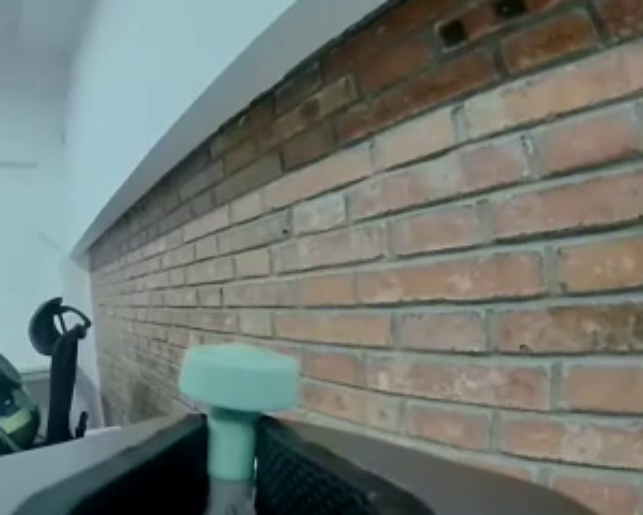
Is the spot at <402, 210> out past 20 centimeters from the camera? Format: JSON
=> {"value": true}
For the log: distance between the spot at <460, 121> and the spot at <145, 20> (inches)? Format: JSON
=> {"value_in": 32.6}
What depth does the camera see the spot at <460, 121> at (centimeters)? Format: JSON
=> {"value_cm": 37.0}
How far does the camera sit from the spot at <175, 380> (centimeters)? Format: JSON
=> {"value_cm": 88.4}
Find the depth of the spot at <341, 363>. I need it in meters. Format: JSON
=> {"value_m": 0.487}
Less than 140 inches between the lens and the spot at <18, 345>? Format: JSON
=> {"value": true}
